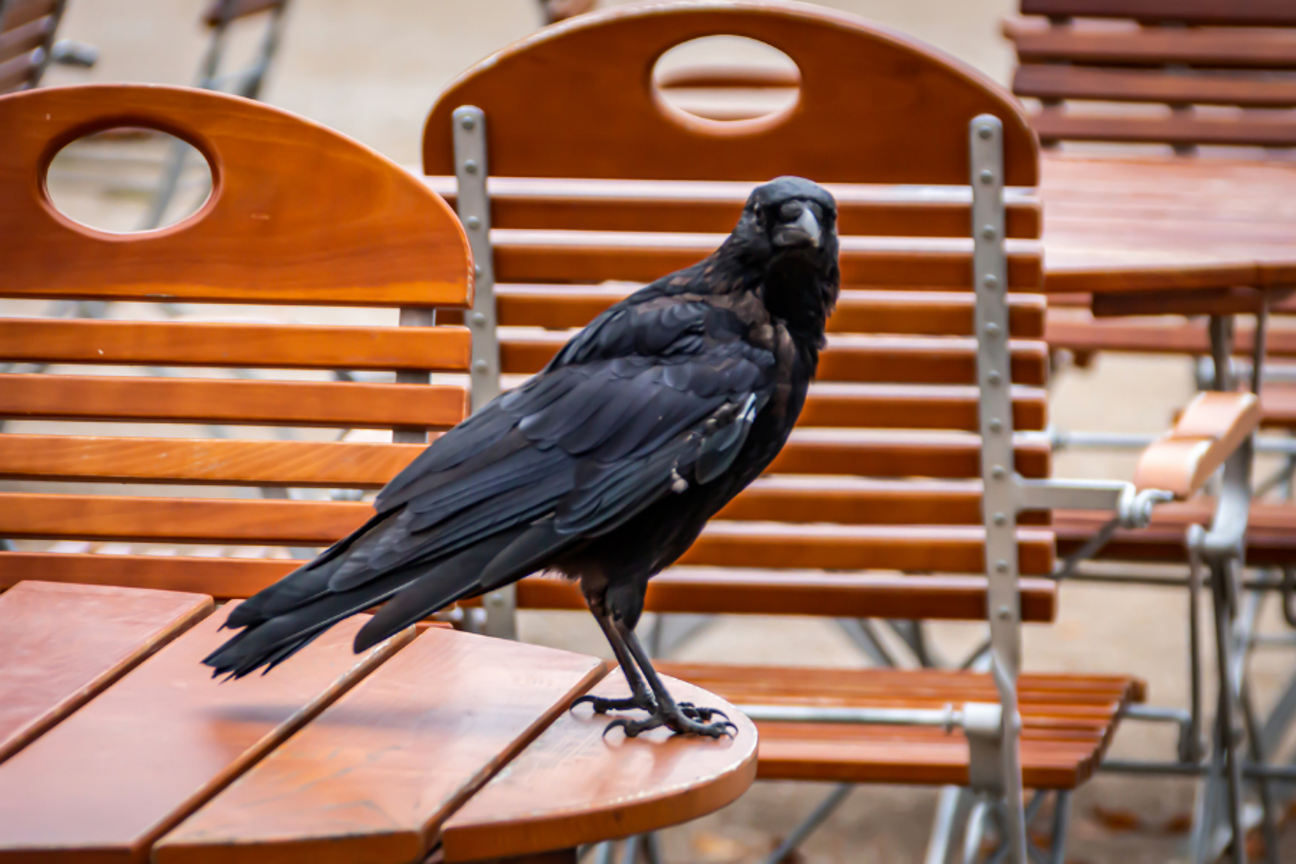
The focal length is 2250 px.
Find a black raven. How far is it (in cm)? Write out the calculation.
Position in the image: (594, 458)
Opposite edges: (218, 674), (835, 272)
Size in the image = √((835 − 218)² + (674 − 272)²) = 736 px
Actual size ≈ 40.0 cm
Distance = focal length × actual size ÷ size in the image = 2250 × 40.0 ÷ 736 = 122.3 cm
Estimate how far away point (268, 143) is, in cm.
136.3
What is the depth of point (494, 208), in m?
1.507
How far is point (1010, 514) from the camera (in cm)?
151.7
